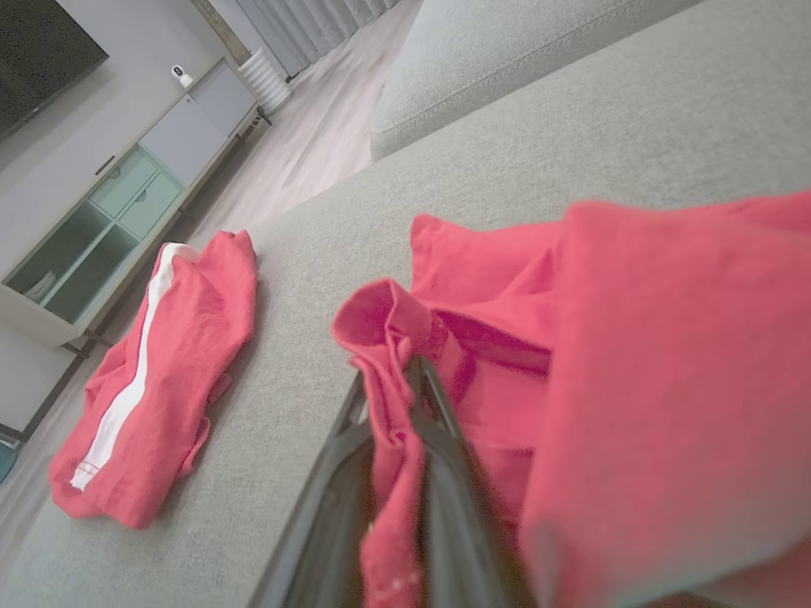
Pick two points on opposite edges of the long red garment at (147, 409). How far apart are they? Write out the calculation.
Physical span ≈ 22.7 cm
Edges: (100, 513), (228, 233)
Span in pixels = √((228 - 100)² + (513 - 233)²) = 308 px
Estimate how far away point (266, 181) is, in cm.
208.8
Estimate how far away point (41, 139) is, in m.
2.063
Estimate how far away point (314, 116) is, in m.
2.328
